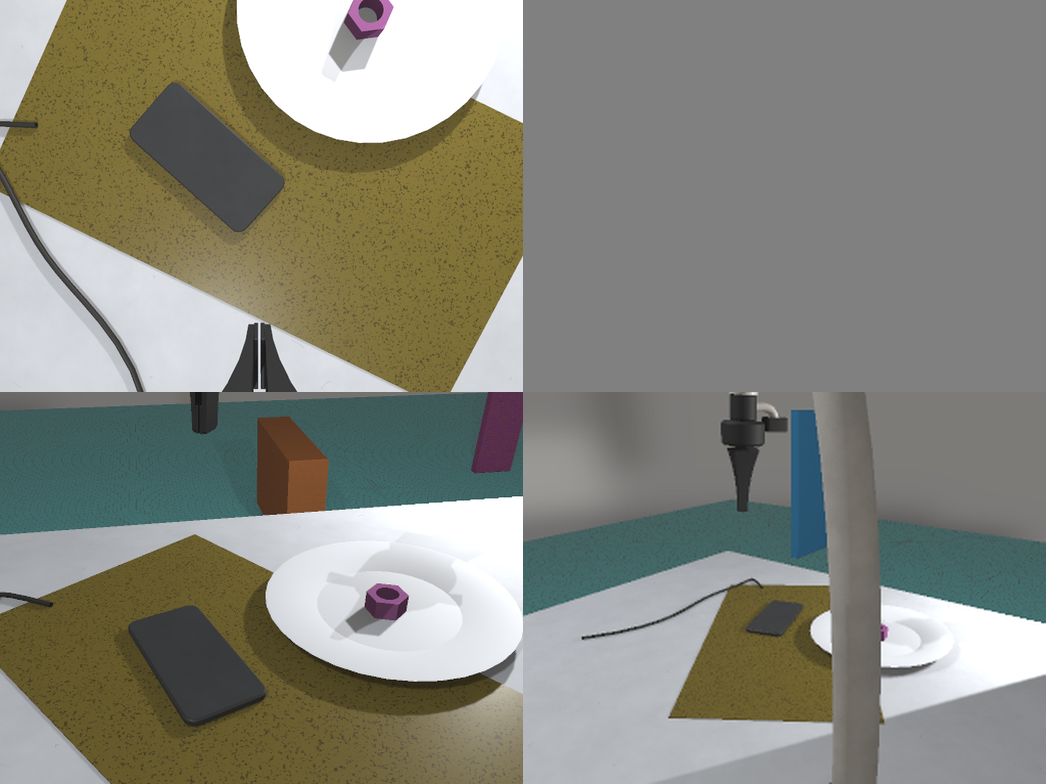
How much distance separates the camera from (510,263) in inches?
14.71

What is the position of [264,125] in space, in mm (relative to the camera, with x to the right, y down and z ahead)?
(3, -75, 373)

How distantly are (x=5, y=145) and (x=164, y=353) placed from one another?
283 millimetres

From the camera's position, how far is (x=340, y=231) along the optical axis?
1.233ft

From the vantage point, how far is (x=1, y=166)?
1.248ft

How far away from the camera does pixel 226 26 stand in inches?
14.54

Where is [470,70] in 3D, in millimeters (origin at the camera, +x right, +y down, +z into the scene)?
(209, -125, 353)

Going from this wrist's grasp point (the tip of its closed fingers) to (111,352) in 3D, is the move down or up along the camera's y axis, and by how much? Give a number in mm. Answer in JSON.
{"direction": "down", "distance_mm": 117}

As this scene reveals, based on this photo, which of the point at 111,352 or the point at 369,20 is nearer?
the point at 369,20

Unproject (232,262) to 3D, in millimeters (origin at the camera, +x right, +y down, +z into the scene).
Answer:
(-31, 72, 380)

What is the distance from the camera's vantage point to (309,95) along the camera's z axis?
1.179 feet

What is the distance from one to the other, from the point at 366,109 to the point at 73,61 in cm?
31.2

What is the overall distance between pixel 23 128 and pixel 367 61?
37.1cm

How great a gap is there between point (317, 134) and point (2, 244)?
0.362m

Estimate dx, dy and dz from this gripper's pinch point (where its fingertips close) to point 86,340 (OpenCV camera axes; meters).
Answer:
(-0.191, 0.104, 0.257)

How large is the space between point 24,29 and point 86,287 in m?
0.284

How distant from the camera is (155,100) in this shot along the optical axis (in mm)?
366

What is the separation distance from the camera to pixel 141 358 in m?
0.387

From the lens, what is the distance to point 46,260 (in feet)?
1.239

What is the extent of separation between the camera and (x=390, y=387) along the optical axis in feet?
1.256

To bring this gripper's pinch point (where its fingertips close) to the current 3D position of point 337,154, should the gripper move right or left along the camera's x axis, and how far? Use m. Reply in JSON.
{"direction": "right", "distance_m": 0.082}

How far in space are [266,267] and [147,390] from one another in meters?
0.190

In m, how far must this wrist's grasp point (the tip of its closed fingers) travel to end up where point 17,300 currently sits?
0.376
